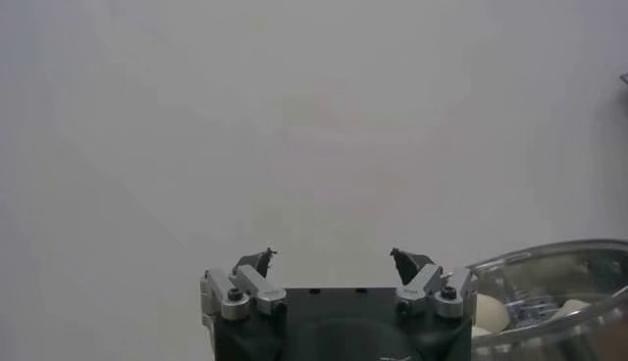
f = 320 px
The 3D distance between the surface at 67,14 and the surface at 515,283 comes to 96.2 centimetres.
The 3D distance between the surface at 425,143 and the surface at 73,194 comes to 74.3 centimetres.
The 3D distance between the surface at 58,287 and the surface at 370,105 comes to 71.9 centimetres.
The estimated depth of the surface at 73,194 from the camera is 60.8 centimetres.
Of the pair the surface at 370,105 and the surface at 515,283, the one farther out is the surface at 370,105.
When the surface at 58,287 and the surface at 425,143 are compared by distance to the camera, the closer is the surface at 58,287.
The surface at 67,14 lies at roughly 64.6 centimetres from the camera.
